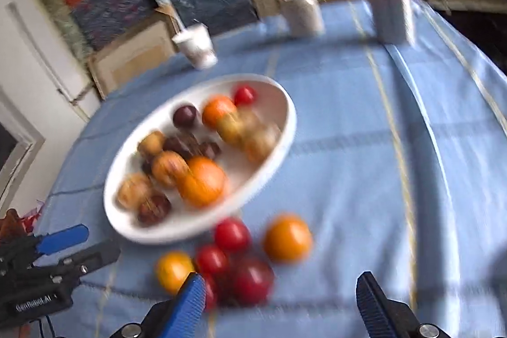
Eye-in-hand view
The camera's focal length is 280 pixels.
**Question:** Slicing the image top to bottom at a point between the small orange fruit at [288, 237] and the large orange fruit at [202, 186], would the small orange fruit at [288, 237] be in the left or right half?
**Answer:** right

**Question:** Measured horizontally, which is nearer the left border of the photo: the large orange fruit at [202, 186] or the small orange fruit at [288, 237]?
**Answer:** the large orange fruit

**Question:** If pixel rows were numbered from the bottom of the photo upward, which of the large orange fruit at [202, 186] or the yellow-orange tomato at [174, 265] would sit on a lower-numbered row?
**Answer:** the yellow-orange tomato

